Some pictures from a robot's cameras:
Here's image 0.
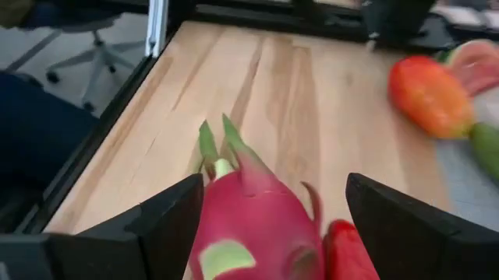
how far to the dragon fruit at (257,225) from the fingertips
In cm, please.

5.0 cm

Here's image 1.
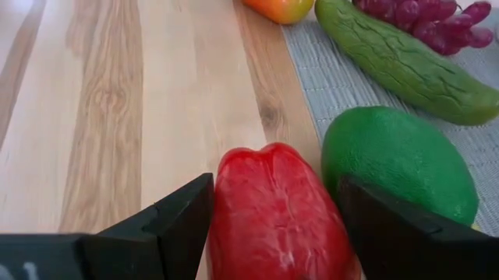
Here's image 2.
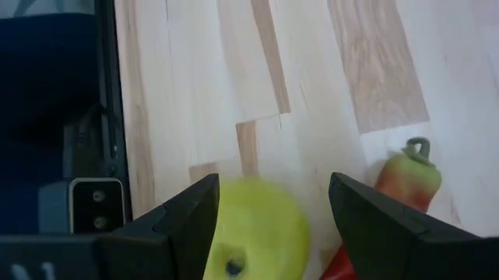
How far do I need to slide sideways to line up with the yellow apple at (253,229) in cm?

left by 0.9 cm

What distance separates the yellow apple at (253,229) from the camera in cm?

17.3 cm

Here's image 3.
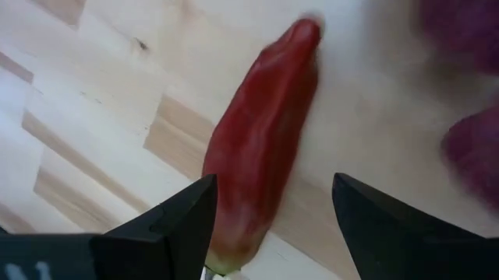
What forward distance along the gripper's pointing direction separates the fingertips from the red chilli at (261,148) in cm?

1.1 cm

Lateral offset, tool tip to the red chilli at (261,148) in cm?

left by 0.6 cm

